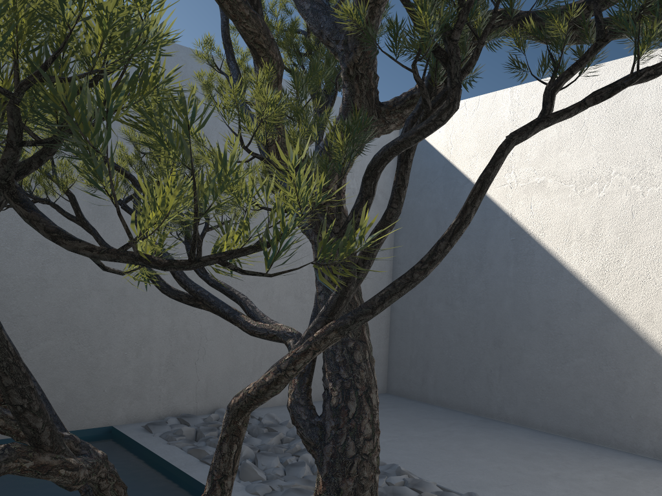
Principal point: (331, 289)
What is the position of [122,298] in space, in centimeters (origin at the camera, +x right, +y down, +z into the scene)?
(-145, 6, 398)

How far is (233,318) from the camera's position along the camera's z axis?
64.8 inches

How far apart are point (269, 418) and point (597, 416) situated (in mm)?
2372

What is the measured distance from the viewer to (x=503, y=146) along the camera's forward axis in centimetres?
82

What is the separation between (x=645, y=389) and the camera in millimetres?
3853

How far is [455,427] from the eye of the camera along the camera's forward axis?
4.41 metres

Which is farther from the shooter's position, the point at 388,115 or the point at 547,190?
the point at 547,190

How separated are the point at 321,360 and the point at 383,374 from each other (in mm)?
823

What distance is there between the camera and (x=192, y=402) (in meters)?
4.36

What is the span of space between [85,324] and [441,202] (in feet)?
10.4

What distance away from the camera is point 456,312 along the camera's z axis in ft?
16.7

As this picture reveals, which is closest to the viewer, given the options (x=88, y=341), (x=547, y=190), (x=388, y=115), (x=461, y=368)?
(x=388, y=115)

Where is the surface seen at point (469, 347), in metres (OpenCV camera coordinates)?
(1.20, 0.50, 4.95)

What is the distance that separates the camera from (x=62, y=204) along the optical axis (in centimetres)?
371

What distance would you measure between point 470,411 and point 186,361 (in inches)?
95.6

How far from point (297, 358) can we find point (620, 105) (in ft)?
13.1

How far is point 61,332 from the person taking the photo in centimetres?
373

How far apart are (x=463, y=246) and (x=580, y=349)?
135 cm

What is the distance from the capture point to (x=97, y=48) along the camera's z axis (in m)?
0.31

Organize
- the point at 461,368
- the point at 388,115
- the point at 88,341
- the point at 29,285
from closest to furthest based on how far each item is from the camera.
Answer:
1. the point at 388,115
2. the point at 29,285
3. the point at 88,341
4. the point at 461,368

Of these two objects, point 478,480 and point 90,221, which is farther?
point 90,221

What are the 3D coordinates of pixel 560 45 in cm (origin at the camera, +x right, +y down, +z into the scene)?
(35, -38, 88)

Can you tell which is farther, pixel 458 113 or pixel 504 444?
pixel 458 113
